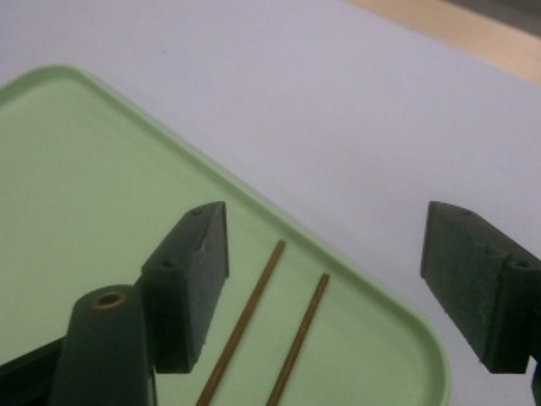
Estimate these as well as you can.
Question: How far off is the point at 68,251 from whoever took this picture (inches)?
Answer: 9.1 inches

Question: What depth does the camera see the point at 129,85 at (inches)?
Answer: 12.4 inches

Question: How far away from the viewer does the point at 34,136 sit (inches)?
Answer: 11.4 inches

